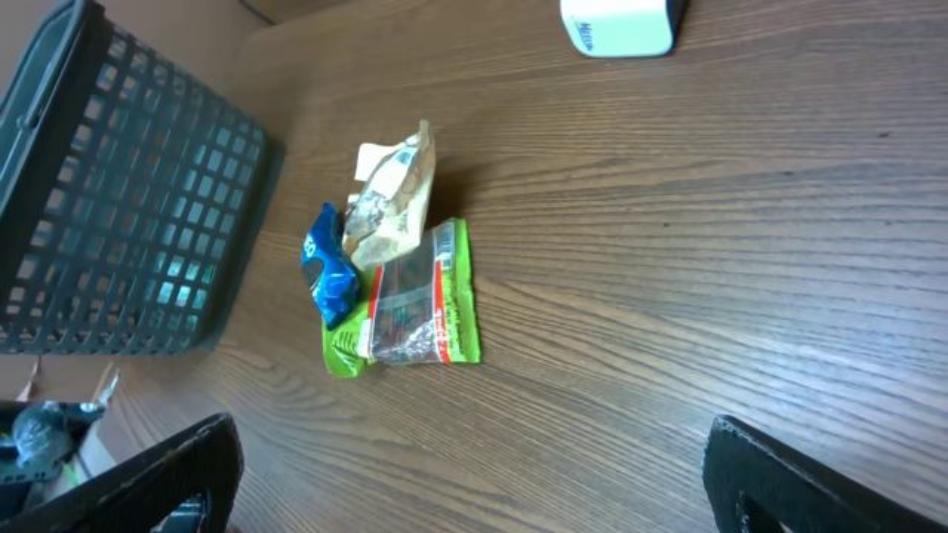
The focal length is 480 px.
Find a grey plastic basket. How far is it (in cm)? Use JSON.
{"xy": [139, 172], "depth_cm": 55.9}
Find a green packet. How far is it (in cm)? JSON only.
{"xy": [409, 326], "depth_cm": 43.0}
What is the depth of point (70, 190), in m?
0.50
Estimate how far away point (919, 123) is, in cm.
28.5
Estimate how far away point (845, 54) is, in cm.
31.8
